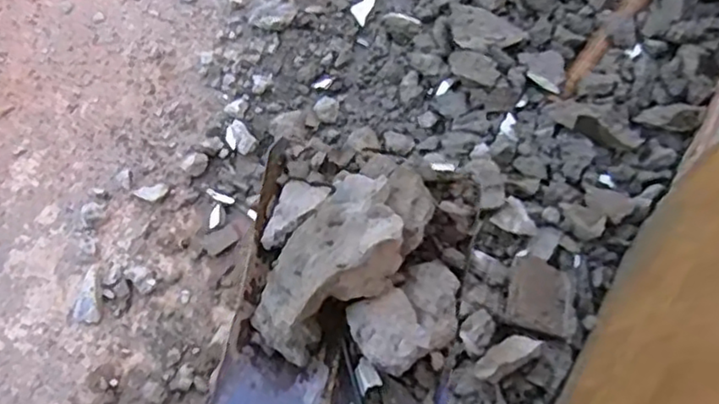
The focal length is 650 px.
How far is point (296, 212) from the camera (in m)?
0.701
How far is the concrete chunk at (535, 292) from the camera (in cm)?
119.5
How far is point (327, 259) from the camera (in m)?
0.610
